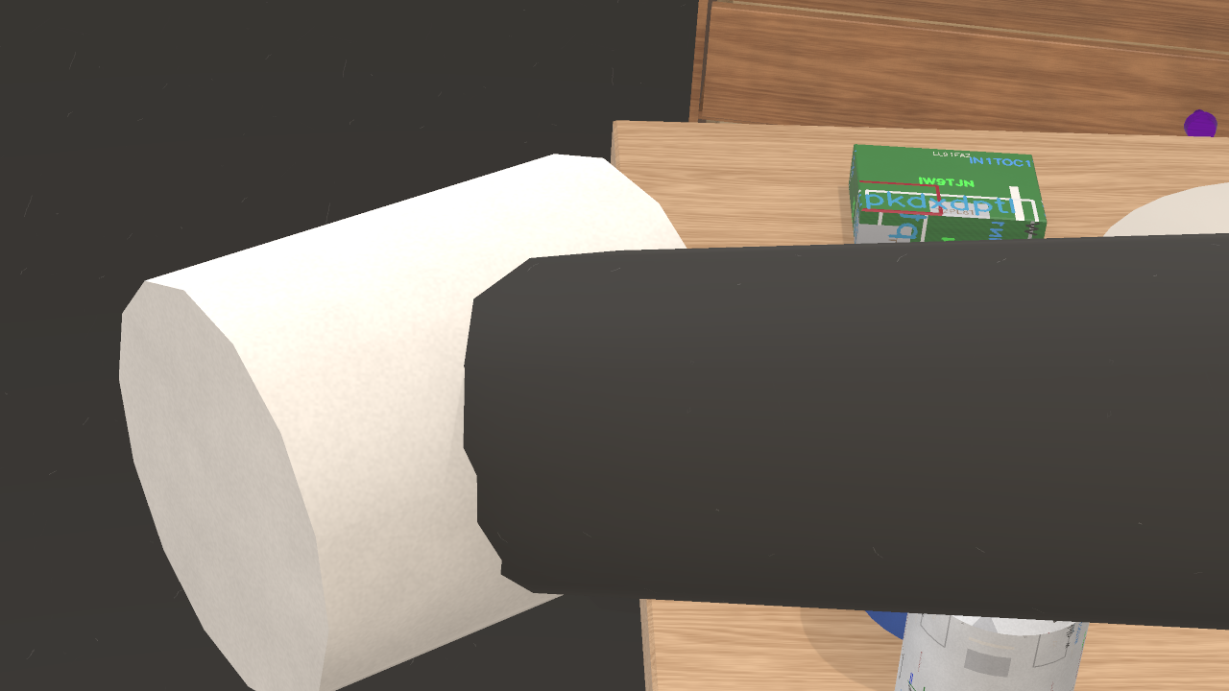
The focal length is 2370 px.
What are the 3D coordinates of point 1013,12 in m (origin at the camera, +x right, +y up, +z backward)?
(0.342, 0.285, -2.032)

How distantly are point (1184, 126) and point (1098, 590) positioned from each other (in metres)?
1.772

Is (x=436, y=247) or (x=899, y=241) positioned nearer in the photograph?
(x=436, y=247)

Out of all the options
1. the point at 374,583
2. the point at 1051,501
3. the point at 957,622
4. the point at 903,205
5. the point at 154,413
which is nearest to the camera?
the point at 1051,501

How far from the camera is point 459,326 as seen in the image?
0.355m

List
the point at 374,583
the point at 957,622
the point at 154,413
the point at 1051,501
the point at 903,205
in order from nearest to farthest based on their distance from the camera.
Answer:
1. the point at 1051,501
2. the point at 374,583
3. the point at 154,413
4. the point at 957,622
5. the point at 903,205

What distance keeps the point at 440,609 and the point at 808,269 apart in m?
0.077

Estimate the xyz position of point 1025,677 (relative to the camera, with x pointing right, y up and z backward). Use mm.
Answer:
(147, -119, -849)

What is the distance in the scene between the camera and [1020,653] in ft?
2.761

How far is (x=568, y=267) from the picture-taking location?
14.14 inches

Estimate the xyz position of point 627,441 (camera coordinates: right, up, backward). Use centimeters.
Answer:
(0.2, -1.4, -33.7)

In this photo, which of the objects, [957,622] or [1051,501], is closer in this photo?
[1051,501]

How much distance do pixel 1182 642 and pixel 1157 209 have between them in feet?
1.021

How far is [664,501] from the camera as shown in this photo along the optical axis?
337 millimetres

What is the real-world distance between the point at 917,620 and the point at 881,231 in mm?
380

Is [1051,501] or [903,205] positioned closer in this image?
[1051,501]

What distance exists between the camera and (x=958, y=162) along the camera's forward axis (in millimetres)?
1244

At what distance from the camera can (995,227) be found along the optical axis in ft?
3.955

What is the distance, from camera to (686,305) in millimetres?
340

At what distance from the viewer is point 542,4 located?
329.8 cm

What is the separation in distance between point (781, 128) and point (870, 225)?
0.428 ft

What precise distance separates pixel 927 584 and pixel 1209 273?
58mm

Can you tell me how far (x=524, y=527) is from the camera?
0.350m
